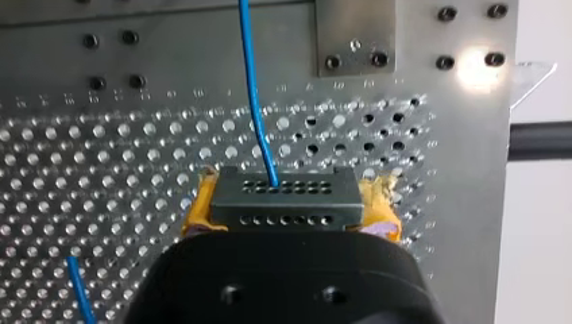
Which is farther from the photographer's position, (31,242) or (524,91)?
(31,242)

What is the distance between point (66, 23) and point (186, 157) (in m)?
0.127

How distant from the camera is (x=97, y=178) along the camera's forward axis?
0.319m

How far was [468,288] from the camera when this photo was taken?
307 mm

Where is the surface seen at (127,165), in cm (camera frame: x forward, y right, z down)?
(31.3, -12.2, -0.1)

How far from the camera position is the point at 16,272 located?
1.162 feet

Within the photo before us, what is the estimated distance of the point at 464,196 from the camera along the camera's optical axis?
0.290m

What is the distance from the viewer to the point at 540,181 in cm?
31.5

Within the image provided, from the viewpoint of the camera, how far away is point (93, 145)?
1.024 feet

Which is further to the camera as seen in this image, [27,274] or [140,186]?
[27,274]

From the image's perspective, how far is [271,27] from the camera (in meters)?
0.275

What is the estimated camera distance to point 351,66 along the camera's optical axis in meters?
0.271

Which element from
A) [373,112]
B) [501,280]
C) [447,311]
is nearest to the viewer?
[373,112]

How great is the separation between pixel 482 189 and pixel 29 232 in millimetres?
361

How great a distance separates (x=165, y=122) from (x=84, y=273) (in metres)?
0.155

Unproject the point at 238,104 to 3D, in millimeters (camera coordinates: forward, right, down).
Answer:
(291, -34, -45)

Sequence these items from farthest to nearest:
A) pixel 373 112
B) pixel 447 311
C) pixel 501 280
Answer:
pixel 501 280 → pixel 447 311 → pixel 373 112

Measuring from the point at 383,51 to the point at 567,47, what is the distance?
14.2 cm

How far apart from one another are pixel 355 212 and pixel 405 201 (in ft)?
0.646

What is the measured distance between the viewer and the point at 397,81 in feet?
0.901

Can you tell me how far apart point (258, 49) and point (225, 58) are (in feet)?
0.079

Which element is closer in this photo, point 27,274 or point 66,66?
point 66,66

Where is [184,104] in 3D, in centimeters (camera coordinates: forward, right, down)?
(29.6, -7.4, -4.6)
